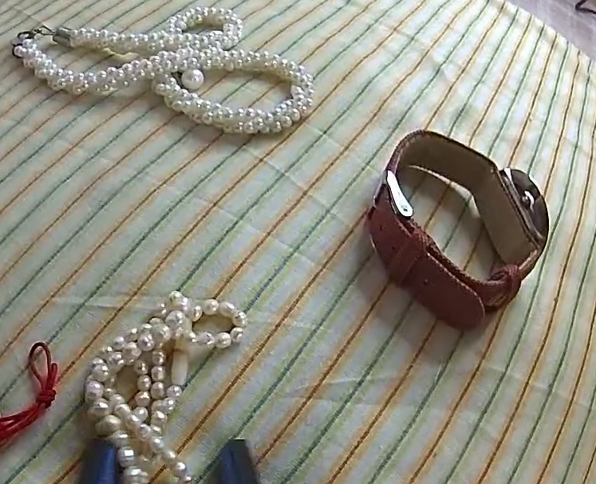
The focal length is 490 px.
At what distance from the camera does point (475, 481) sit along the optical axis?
0.396 ft

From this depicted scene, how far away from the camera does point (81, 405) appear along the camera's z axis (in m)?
0.112

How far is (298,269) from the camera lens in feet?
0.469

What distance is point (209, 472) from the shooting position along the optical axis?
110 millimetres

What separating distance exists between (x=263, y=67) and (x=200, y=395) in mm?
127

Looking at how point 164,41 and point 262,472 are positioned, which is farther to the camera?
point 164,41

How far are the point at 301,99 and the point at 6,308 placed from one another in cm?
12.4

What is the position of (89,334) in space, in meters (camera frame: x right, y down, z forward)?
(-0.056, 0.024, 0.122)

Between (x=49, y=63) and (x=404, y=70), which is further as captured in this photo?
(x=404, y=70)

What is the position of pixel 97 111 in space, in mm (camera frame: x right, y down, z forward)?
(-70, -50, 165)

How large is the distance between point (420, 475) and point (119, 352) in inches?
3.47

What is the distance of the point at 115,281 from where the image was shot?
13.1 centimetres

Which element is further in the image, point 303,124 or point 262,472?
point 303,124

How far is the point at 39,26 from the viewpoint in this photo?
7.47 inches

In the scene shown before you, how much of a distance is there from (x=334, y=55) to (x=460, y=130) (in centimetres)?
6.0

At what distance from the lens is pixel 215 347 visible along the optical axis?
12.5cm

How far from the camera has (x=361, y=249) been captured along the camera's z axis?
0.151 m

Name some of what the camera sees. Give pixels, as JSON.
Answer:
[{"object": "small pearl strand", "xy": [154, 403]}]
